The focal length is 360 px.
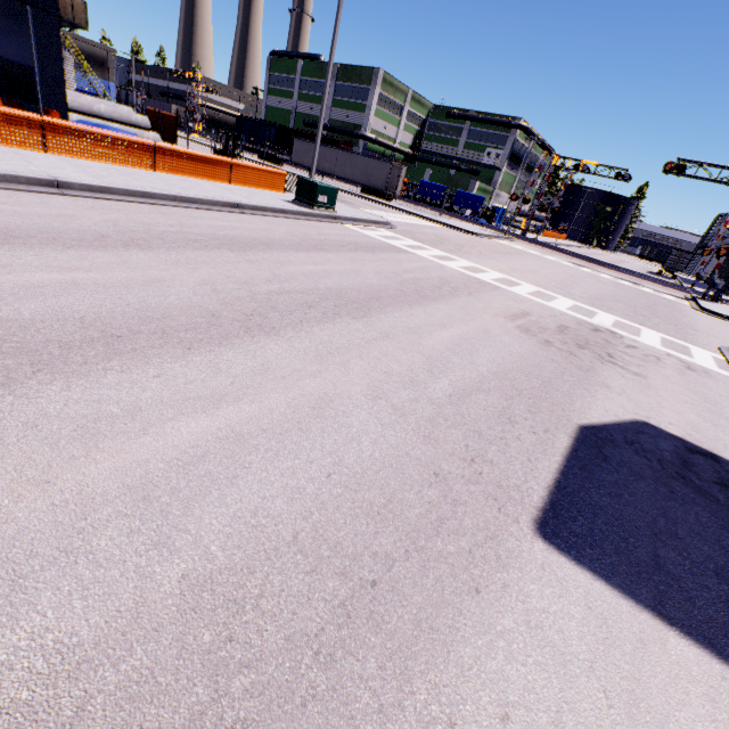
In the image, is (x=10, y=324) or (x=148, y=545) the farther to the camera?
(x=10, y=324)

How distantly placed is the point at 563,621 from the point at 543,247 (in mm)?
40941

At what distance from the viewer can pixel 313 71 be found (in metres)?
57.7

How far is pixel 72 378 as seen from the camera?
10.9ft

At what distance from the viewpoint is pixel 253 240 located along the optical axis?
31.4 feet

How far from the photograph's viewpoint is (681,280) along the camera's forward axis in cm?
4697

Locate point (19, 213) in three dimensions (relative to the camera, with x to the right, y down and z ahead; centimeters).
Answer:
(-651, -285, 688)

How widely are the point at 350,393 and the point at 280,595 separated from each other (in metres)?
2.38

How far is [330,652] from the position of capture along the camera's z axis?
1.98m

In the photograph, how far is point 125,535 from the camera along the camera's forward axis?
224 cm

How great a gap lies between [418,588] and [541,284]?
628 inches

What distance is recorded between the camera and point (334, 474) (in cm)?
312

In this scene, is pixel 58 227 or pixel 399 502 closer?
pixel 399 502

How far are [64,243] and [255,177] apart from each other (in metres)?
13.3

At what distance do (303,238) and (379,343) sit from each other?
7.08m

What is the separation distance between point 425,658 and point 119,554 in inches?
73.7

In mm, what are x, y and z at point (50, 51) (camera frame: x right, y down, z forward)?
(-13775, -13725, 16000)

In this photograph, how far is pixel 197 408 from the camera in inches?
134

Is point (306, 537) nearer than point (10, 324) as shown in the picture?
Yes

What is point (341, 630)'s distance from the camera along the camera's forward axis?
208 cm

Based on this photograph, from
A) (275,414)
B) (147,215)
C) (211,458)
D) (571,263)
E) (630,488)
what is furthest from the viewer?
(571,263)

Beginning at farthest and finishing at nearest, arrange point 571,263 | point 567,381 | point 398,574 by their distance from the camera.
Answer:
point 571,263 → point 567,381 → point 398,574

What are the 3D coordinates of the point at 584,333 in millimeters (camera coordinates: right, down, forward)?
(5971, -849, 9875)
